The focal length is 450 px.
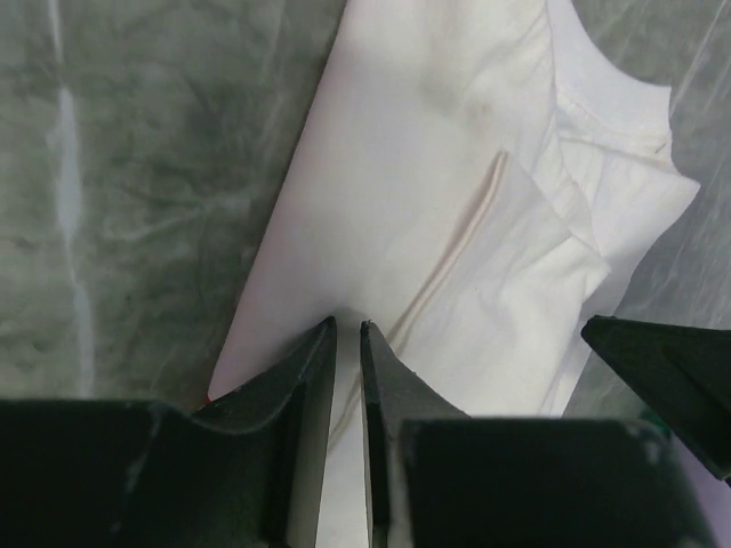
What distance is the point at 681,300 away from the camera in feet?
1.203

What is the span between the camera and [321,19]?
0.385 feet

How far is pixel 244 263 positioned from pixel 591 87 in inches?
6.76

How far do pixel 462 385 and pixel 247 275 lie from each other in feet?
0.406

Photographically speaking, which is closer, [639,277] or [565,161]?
[565,161]

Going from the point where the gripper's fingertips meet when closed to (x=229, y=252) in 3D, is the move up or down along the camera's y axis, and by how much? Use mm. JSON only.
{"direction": "up", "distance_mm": 24}

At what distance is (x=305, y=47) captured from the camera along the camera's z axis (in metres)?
0.117

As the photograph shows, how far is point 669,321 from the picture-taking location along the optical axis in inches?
14.39

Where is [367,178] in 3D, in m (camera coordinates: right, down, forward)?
(0.001, -0.031, 0.142)

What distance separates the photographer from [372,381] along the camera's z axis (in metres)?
0.093

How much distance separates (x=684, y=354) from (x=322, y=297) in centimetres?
17.3

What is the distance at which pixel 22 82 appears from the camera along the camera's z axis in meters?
0.087

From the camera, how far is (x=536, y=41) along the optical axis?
162 millimetres

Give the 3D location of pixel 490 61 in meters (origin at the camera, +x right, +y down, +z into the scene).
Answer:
(0.044, -0.075, 0.153)

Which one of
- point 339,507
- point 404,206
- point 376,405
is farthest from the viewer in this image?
point 339,507

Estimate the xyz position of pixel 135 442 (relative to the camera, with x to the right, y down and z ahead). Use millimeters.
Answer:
(-17, 12, 32)

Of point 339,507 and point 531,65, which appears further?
point 339,507

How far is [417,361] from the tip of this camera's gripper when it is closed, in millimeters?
50

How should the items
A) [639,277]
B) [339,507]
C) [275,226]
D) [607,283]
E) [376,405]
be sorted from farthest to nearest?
[639,277] > [607,283] > [339,507] > [275,226] > [376,405]

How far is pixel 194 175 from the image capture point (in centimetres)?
11.1

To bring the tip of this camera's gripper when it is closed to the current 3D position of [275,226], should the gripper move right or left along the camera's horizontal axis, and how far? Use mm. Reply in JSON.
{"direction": "left", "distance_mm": 19}

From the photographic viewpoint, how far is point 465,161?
165 mm

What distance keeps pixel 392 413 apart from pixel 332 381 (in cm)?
8.0

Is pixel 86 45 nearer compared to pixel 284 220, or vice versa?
pixel 86 45

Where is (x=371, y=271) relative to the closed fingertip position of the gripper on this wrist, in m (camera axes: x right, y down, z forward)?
(0.009, -0.020, 0.007)

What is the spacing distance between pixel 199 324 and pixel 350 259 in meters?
0.052
